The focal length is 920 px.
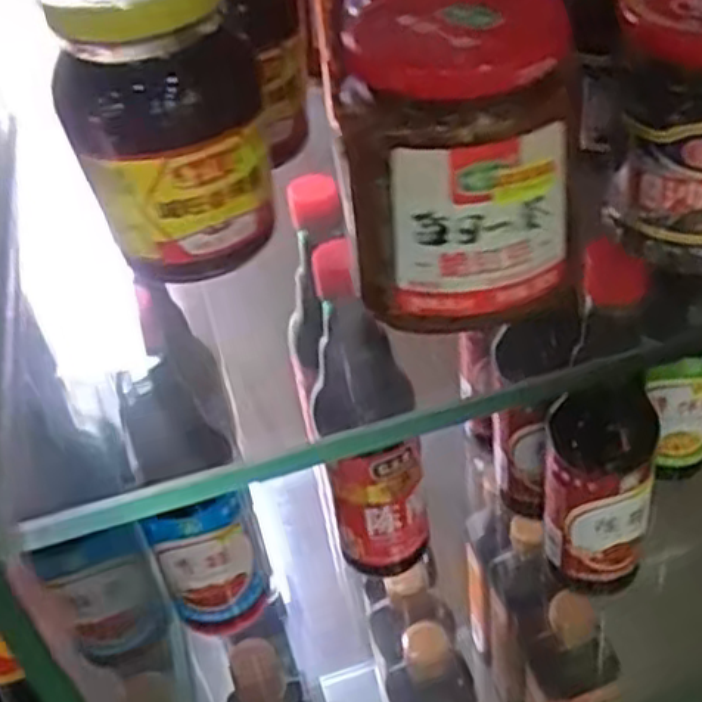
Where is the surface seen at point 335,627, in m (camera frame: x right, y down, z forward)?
(-0.014, 0.256, 0.868)

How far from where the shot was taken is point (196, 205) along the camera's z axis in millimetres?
325

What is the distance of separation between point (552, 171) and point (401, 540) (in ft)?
1.151

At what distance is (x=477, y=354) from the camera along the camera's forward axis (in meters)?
0.673

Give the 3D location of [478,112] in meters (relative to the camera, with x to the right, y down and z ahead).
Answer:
(0.036, -0.068, 0.257)

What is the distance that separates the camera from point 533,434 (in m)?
0.569

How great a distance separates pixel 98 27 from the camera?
29.7 centimetres

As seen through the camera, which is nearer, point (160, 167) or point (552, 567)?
point (160, 167)

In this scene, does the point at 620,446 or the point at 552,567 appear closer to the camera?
the point at 620,446

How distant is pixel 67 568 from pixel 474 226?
345 millimetres

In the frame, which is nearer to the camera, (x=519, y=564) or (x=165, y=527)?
(x=165, y=527)

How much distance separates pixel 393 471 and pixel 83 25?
1.048 ft

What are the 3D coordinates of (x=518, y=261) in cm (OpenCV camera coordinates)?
(5.3, -2.8, 28.8)

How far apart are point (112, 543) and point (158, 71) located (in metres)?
0.302

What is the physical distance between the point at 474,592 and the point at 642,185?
59.1cm

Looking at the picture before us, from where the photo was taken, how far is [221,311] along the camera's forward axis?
1.991 ft

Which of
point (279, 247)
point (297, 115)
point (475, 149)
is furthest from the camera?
point (279, 247)

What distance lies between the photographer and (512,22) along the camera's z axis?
0.857ft

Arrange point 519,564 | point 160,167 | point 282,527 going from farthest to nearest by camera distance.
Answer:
point 282,527, point 519,564, point 160,167

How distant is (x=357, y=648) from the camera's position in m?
0.882

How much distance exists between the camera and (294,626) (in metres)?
0.860

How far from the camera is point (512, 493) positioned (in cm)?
61.6

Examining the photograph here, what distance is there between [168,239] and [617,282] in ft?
0.746
